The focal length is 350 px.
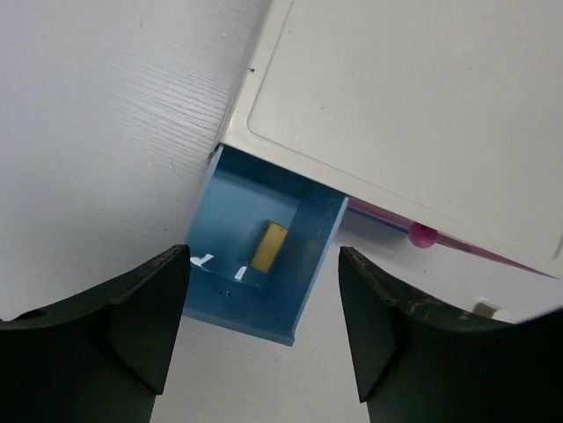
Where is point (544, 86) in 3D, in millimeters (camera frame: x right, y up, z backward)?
(160, 76, -202)

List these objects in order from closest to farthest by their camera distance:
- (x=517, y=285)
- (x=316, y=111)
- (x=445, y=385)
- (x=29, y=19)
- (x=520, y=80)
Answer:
(x=445, y=385) → (x=316, y=111) → (x=520, y=80) → (x=29, y=19) → (x=517, y=285)

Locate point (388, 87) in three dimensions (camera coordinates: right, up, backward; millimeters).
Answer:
(59, 66, -180)

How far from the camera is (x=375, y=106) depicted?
7.05 inches

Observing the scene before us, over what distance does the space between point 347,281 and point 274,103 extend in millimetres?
91

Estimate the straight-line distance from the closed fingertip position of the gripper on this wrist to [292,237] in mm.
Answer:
92

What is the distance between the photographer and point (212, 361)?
0.338 meters

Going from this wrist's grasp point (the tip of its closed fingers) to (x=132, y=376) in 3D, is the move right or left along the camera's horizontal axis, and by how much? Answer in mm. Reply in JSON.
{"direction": "left", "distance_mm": 33}

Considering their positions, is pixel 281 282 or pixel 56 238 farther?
pixel 56 238

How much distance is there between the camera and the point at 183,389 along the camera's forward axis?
335 mm

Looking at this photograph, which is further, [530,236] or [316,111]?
[530,236]

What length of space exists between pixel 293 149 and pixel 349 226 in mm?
203

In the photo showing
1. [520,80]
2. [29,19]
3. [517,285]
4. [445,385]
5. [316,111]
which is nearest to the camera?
[445,385]

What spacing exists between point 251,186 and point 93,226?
156 millimetres

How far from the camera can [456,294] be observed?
0.395 metres

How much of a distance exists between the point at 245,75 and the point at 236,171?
87 mm

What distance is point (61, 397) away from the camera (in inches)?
2.57

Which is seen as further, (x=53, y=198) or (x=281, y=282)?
(x=53, y=198)

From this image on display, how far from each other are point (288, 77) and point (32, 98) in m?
0.238

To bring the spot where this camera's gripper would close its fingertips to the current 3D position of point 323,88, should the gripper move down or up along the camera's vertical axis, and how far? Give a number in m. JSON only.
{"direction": "up", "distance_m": 0.080}

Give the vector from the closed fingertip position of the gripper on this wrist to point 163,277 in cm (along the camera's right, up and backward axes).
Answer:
(-3.2, -0.4, 3.4)

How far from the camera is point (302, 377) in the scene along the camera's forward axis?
36.2cm

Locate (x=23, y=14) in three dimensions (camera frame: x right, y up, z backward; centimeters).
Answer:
(-20.1, 16.0, -27.4)

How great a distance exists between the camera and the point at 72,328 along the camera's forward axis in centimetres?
6.6

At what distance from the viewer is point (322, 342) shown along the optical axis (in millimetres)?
363

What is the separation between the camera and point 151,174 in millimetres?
308

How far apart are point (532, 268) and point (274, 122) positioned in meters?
0.185
